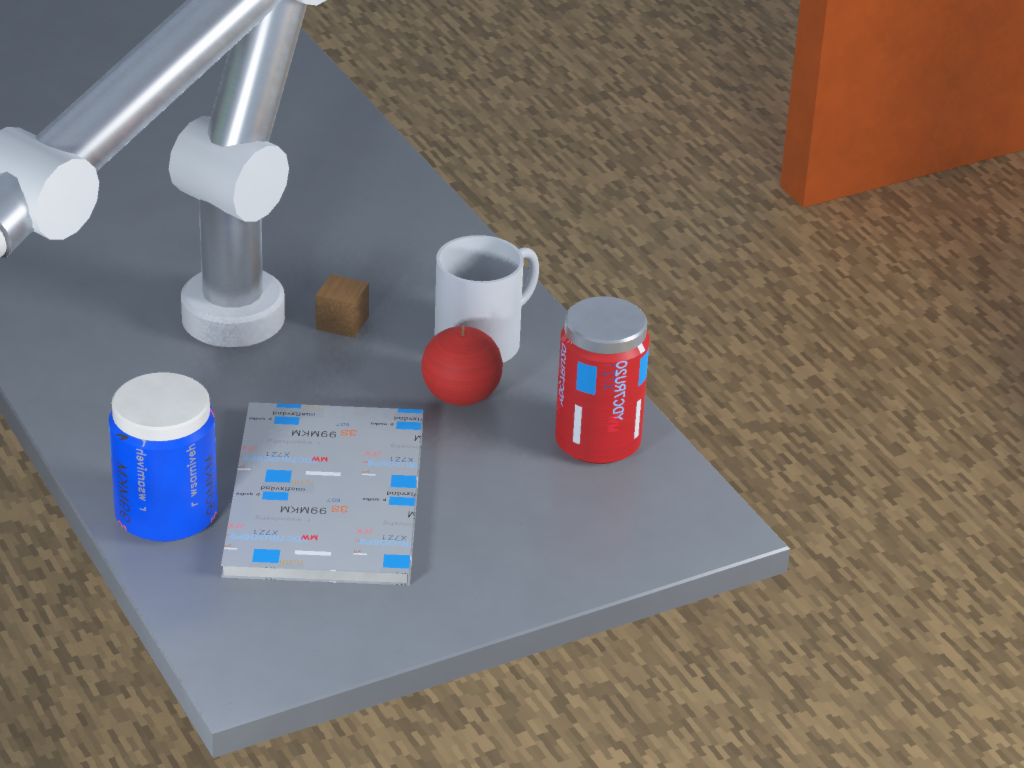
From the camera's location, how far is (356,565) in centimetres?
228.2

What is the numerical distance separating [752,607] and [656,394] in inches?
19.12

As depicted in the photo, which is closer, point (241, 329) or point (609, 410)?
point (609, 410)

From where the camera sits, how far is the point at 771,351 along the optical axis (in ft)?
13.231

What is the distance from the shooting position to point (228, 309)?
2549mm

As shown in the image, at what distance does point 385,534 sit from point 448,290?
0.295 metres

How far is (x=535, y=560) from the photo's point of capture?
2317 millimetres

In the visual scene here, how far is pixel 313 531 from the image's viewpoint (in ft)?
7.600

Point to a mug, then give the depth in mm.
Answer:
[484, 288], 2495 mm

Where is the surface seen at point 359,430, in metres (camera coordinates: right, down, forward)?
(-0.138, 0.042, 2.437)

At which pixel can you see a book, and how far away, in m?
(325, 494), 2.359 m

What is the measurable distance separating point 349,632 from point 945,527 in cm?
164.4

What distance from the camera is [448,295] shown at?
251.3 cm

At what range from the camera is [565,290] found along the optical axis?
4146 millimetres

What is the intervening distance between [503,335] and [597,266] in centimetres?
168.1

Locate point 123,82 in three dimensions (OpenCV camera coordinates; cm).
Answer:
(-34.0, -26.4, 234.8)

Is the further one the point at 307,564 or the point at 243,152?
the point at 243,152

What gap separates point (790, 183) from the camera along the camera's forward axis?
14.368ft

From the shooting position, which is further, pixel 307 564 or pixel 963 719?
pixel 963 719
